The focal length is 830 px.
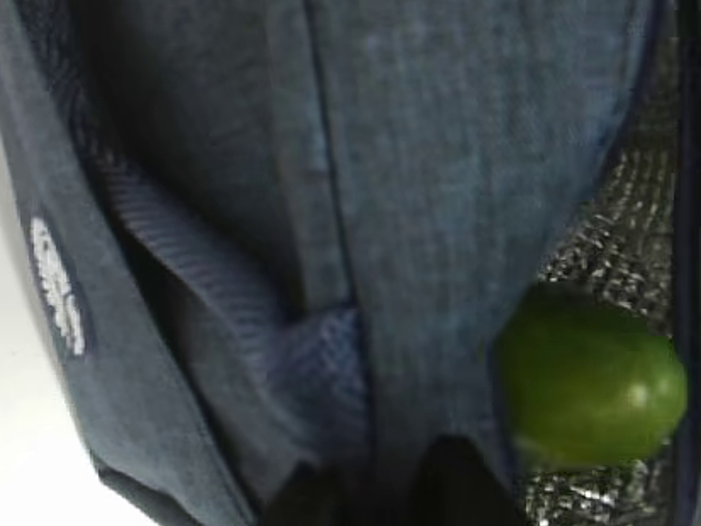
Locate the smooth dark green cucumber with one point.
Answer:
(591, 379)

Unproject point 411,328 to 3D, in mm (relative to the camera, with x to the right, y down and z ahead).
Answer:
(8, 9, 109)

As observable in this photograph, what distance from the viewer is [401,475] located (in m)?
0.11

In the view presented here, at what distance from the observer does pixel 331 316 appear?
4.17 inches

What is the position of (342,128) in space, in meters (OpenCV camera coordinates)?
(-0.001, -0.017, 0.106)

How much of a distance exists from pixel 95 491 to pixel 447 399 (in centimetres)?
16.9

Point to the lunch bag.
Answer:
(392,128)

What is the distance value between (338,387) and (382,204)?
0.02m

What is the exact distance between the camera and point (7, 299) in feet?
0.82

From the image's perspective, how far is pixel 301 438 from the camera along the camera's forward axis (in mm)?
107

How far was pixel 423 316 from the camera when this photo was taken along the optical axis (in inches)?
4.33

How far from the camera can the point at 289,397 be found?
10.6 cm

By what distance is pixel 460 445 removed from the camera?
11.4cm

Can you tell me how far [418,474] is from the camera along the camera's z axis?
109 mm
